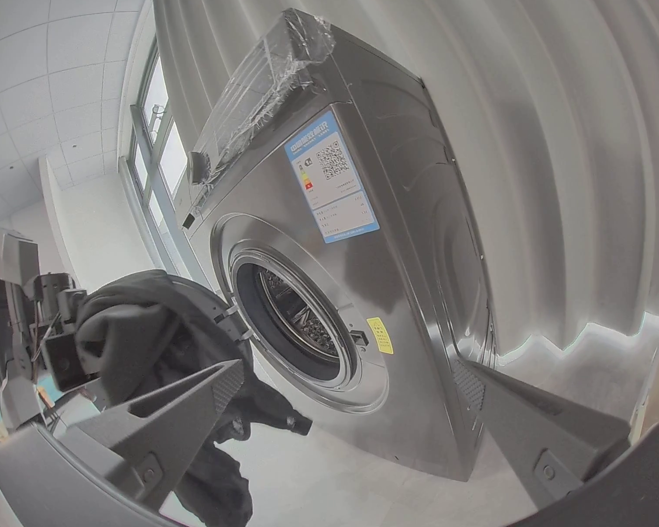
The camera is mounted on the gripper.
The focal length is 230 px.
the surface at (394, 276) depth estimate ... 0.202 m
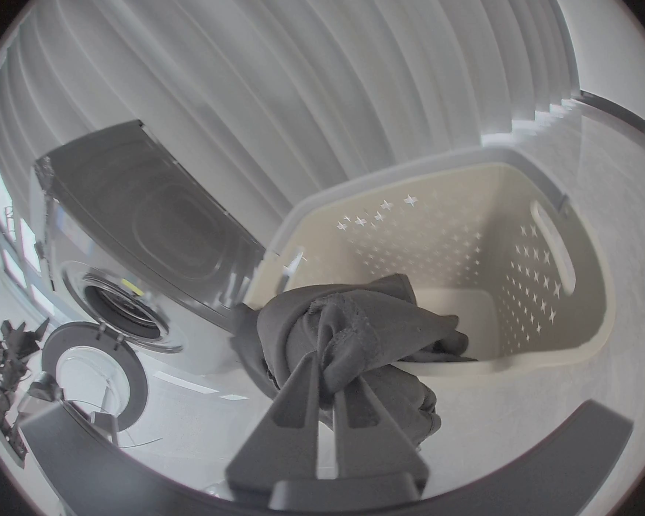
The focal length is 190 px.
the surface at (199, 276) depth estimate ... 0.429 m
